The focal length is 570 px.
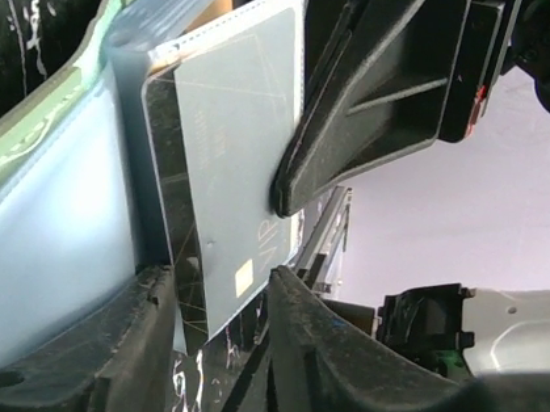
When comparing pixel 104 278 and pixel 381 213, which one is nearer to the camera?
pixel 104 278

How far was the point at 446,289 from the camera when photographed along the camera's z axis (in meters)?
0.497

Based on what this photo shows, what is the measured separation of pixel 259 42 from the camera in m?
0.136

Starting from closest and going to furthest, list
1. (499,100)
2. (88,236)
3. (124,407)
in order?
(124,407)
(88,236)
(499,100)

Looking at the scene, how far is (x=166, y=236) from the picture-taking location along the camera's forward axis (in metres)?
0.131

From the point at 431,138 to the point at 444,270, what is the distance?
604 millimetres

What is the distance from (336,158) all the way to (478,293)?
1.143 feet

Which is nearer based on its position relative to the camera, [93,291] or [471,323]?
[93,291]

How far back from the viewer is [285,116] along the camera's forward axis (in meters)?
0.158

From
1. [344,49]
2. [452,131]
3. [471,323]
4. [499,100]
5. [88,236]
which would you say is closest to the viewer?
[88,236]

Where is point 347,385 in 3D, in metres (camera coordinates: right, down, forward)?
(0.009, 0.022, 0.069)

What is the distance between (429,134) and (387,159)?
2.2cm

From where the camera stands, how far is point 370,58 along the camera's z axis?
0.553 feet

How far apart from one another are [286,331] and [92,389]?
0.040 metres

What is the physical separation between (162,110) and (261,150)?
44 millimetres

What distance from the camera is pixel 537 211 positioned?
71.9 cm

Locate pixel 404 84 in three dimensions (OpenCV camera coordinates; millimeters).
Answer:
(43, -41, 194)

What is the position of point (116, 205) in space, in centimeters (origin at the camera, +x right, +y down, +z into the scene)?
(-3.3, 0.0, 11.5)

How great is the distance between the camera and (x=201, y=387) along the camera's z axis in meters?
0.257

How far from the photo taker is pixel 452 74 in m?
0.200

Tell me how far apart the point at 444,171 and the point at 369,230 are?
0.127 metres

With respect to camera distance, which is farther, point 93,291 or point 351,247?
point 351,247

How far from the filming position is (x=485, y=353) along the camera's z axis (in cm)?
45.4
